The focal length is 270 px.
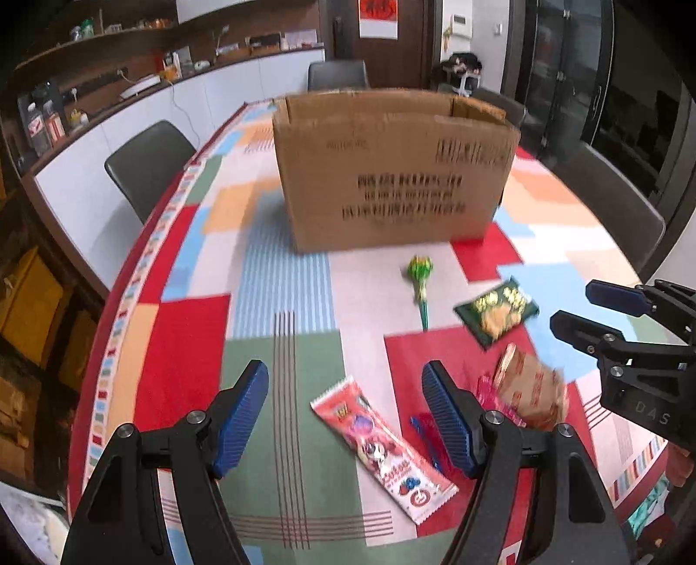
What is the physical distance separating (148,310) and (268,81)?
75.08 inches

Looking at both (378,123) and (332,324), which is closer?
(378,123)

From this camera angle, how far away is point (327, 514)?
143 mm

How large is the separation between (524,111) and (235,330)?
0.93 meters

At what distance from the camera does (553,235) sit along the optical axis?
312mm

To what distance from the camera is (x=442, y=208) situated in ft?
0.82

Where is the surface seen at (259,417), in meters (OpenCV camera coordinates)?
(-0.067, 0.097, 0.189)

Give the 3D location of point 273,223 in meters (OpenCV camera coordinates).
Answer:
(-0.093, -0.095, 0.332)

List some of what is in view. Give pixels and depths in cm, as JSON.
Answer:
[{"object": "small blue wrapper", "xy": [424, 438], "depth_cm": 17.4}, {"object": "patchwork tablecloth-covered table", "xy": [278, 269], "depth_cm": 28.1}]

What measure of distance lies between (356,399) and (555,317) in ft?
0.49

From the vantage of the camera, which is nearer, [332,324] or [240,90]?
[332,324]

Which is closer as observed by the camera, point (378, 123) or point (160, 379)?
point (378, 123)

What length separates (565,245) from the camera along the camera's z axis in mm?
298

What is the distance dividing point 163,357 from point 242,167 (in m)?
0.38

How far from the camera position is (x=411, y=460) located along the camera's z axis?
0.519ft

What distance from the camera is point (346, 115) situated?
282mm

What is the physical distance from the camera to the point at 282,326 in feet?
0.79

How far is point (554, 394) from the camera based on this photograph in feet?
0.49
